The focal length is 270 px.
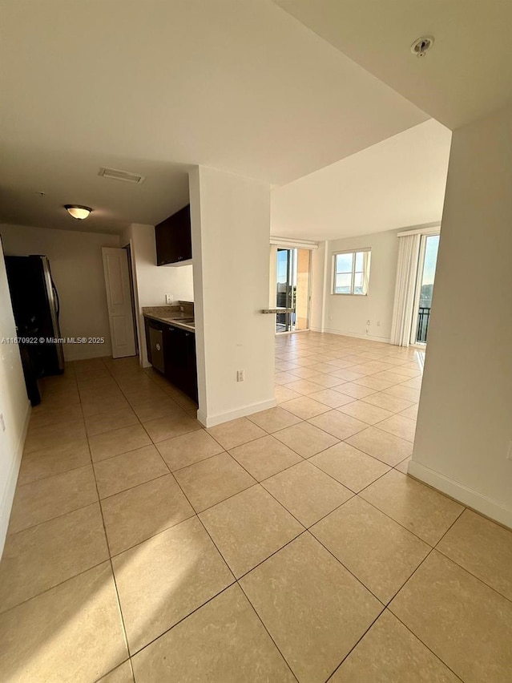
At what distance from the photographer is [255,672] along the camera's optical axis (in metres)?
0.94

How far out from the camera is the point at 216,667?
0.96 metres

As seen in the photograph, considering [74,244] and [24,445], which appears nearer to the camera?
[24,445]

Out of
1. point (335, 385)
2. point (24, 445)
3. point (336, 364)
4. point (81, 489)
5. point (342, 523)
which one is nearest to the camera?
point (342, 523)

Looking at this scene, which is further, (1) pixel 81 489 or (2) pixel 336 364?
(2) pixel 336 364

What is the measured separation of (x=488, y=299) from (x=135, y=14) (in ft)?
6.58

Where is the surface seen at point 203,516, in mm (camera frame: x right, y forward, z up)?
(-302, 1594, -1017)

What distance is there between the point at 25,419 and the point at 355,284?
6.82 metres

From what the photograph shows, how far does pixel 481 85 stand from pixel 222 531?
2498 mm

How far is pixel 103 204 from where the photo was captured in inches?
128

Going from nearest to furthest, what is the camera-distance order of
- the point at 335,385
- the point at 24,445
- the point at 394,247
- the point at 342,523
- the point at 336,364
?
the point at 342,523
the point at 24,445
the point at 335,385
the point at 336,364
the point at 394,247

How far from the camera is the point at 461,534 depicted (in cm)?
147

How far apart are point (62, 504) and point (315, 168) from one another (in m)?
3.03

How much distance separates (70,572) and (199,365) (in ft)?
5.22

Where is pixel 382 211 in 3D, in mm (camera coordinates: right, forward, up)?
(2078, 4471, 2138)

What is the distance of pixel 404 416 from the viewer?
2.82 m

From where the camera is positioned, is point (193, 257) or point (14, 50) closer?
point (14, 50)

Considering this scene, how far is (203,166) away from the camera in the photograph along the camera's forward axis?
221cm

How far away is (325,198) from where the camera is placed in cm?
378

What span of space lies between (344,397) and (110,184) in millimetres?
3368

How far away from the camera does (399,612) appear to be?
1113mm

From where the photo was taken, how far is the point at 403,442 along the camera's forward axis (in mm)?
2335

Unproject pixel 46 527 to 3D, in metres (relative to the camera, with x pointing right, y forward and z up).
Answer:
(-1.17, 1.53, -1.04)
